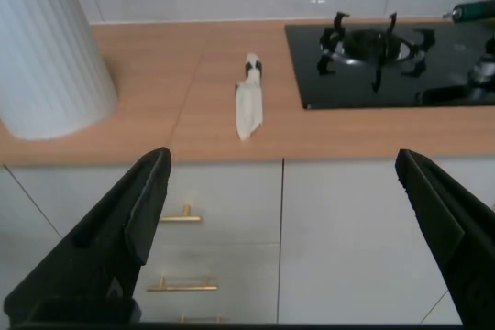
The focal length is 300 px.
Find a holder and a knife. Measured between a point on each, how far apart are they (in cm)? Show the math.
Holder: at (35, 63), depth ≈ 35.2 cm
Knife: at (249, 108), depth ≈ 44.6 cm
Difference in the image plane ≈ 25.2 cm
Depth difference = 44.6 − 35.2 = 9.4 cm
Straight-line distance = √(difference in the image plane² + depth difference²) = √(25.2² + 9.4²) = 26.9 cm
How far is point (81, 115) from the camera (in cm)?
41.7
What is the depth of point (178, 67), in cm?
58.7
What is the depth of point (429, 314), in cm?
94.5
